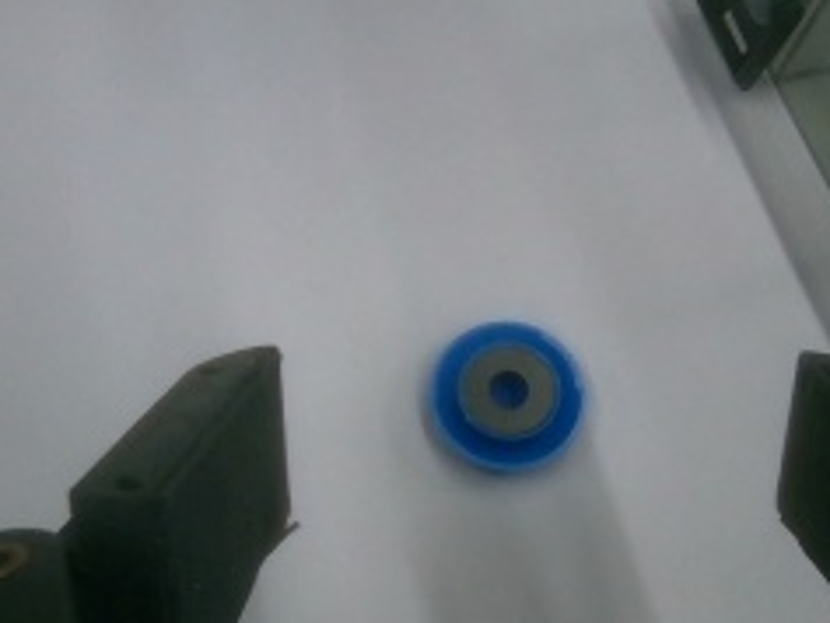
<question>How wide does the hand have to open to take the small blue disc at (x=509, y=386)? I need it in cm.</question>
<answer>2.8 centimetres</answer>
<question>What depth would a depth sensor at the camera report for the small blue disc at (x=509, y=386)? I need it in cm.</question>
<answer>14.4 centimetres</answer>
